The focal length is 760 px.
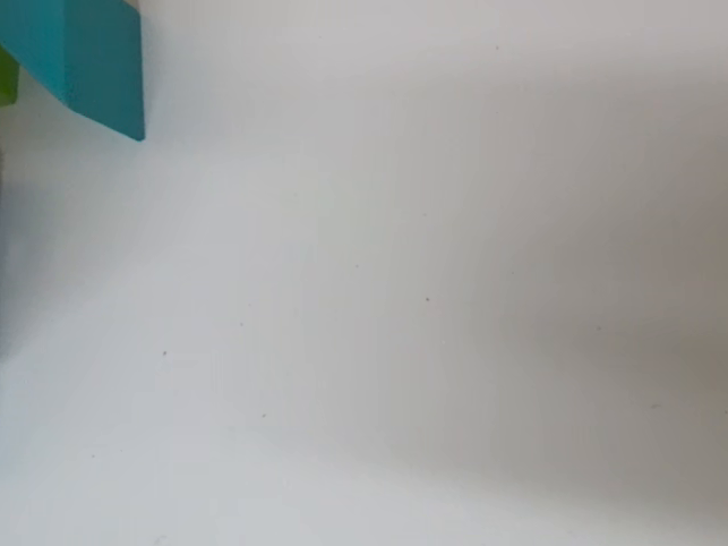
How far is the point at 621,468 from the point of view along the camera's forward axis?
166 millimetres

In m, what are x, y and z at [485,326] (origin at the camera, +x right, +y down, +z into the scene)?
(0.031, 0.012, 0.185)

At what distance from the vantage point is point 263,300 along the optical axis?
0.212 m

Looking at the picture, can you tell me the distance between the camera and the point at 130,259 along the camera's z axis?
9.14 inches

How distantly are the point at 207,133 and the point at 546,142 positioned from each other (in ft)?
0.325

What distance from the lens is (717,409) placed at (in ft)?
0.524

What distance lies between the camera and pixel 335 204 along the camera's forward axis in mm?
208

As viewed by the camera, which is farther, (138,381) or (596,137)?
(138,381)

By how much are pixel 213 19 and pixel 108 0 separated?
0.029 m

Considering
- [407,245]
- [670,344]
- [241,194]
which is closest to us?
[670,344]

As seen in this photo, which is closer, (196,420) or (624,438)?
(624,438)

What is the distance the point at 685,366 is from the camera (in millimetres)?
164

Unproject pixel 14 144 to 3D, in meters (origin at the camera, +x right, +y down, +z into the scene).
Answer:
(-0.107, -0.037, 0.259)

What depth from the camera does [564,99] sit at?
0.614 ft

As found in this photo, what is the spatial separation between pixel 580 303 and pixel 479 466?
0.143ft

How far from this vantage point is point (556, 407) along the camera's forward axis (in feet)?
0.573

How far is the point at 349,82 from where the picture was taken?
0.213 m

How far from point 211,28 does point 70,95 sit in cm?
4.4

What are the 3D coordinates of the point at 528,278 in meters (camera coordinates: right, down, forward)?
(0.041, 0.001, 0.183)

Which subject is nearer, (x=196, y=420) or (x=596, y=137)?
(x=596, y=137)

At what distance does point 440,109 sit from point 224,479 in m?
0.107

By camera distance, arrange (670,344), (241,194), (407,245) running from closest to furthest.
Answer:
(670,344), (407,245), (241,194)

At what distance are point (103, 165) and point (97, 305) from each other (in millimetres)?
40
